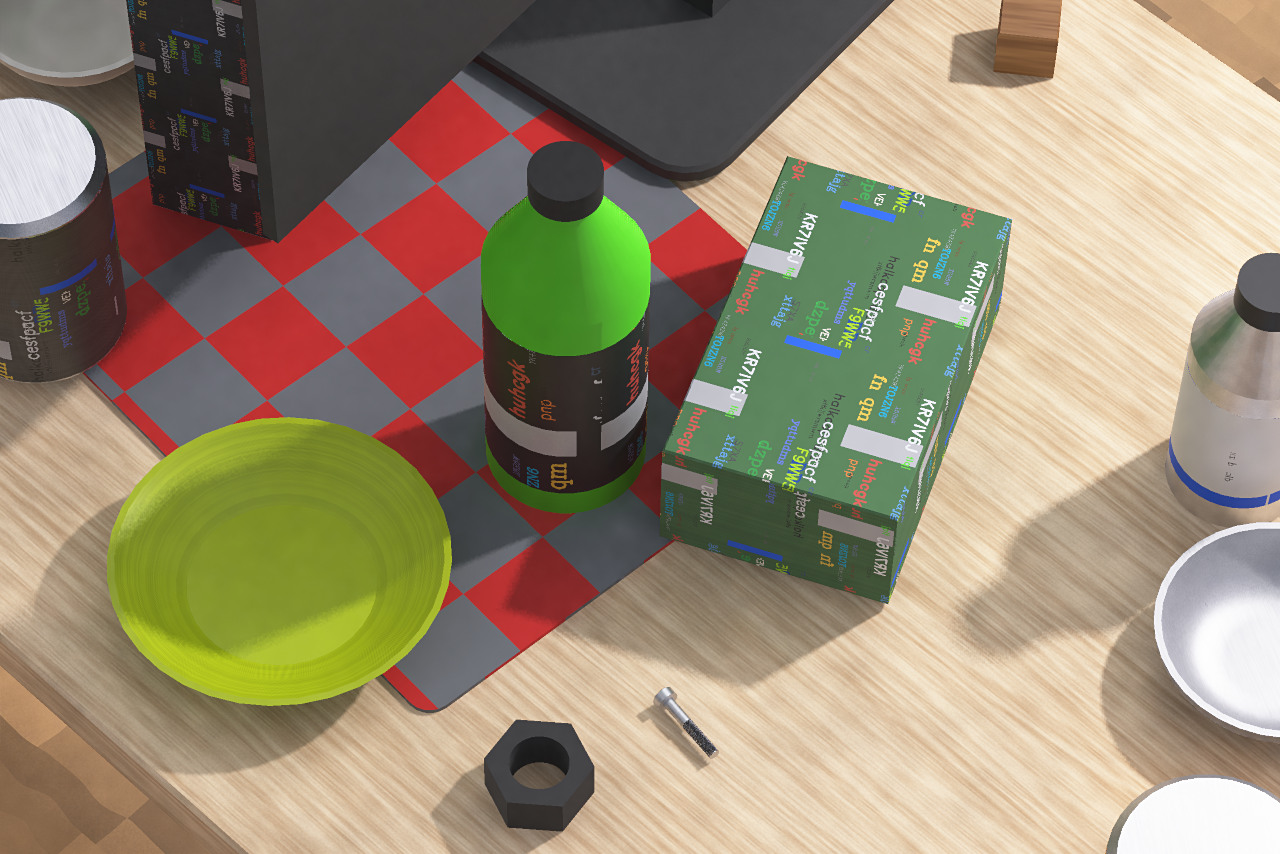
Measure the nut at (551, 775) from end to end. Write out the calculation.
Actual span: about 4.4 cm
Opposite edges: (484, 771), (594, 779)
Span in pixels = sqrt((594 - 484)^2 + (779 - 771)^2) = 110 px
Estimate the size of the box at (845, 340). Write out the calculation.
Actual span: about 17.4 cm
Opposite edges: (761, 565), (902, 189)
Span in pixels = sqrt((902 - 761)^2 + (565 - 189)^2) = 402 px
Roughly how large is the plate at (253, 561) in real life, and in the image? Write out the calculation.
Actual span: about 14.1 cm
Opposite edges: (107, 561), (451, 561)
Span in pixels = 451 - 107 = 344 px
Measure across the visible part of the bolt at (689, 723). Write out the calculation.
Actual span: about 3.5 cm
Opposite edges: (658, 692), (718, 752)
Span in pixels = sqrt((718 - 658)^2 + (752 - 692)^2) = 85 px
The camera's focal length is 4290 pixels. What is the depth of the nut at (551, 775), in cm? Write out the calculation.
Depth = focal length * actual span / span in pixels = 4290 * 4.4 / 110 = 171.6 cm
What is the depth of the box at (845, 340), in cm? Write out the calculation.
Depth = focal length * actual span / span in pixels = 4290 * 17.4 / 402 = 185.7 cm
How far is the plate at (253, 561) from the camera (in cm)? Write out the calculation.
Depth = focal length * actual span / span in pixels = 4290 * 14.1 / 344 = 175.8 cm
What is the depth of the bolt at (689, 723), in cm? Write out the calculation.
Depth = focal length * actual span / span in pixels = 4290 * 3.5 / 85 = 176.6 cm
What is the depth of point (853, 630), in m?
1.773
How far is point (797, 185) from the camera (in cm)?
182.3
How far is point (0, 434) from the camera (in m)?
1.824
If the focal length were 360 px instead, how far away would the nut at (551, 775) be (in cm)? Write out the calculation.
Depth = focal length * actual span / span in pixels = 360 * 4.4 / 110 = 14.4 cm
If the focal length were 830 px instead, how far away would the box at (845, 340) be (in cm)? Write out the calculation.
Depth = focal length * actual span / span in pixels = 830 * 17.4 / 402 = 35.9 cm
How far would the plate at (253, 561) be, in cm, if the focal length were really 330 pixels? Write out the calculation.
Depth = focal length * actual span / span in pixels = 330 * 14.1 / 344 = 13.5 cm
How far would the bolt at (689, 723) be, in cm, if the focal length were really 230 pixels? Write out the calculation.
Depth = focal length * actual span / span in pixels = 230 * 3.5 / 85 = 9.5 cm
